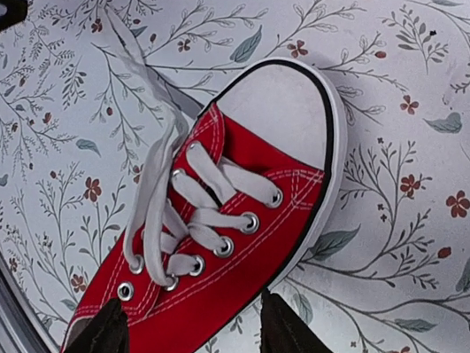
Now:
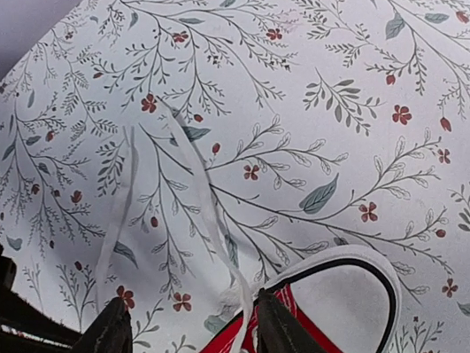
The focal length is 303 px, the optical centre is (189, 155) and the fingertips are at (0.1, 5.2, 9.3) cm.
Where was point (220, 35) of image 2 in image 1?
out of view
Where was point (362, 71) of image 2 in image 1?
out of view
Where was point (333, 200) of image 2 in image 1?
[260, 46]
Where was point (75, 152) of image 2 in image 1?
[43, 84]
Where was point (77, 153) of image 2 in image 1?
[45, 84]
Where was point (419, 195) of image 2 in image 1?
[346, 26]
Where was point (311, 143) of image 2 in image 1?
[232, 9]
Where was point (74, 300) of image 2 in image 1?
[53, 207]
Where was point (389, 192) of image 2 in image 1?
[315, 29]
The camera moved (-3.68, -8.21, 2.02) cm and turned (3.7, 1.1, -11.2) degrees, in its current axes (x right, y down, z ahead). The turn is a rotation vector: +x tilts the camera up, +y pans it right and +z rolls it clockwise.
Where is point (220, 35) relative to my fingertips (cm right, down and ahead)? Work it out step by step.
Same point in image 1: out of view, so can't triangulate
Estimated depth: about 26.3 cm
Right of the camera: about 2.9 cm
Down from the camera: about -11.0 cm
Offset = (right, down, depth) - fingertips = (2.9, -11.0, 26.3) - (0.1, 5.2, 9.3) = (2.8, -16.2, 17.0) cm
If I closed now, would that point be between the fingertips? no
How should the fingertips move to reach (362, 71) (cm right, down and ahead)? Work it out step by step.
Same point in image 1: out of view, so can't triangulate
Estimated depth: about 20.8 cm
Right of the camera: about 13.8 cm
Down from the camera: about -6.7 cm
Offset = (right, down, depth) - fingertips = (13.8, -6.7, 20.8) - (0.1, 5.2, 9.3) = (13.7, -11.9, 11.5) cm
If I closed now, would that point be between the fingertips? no
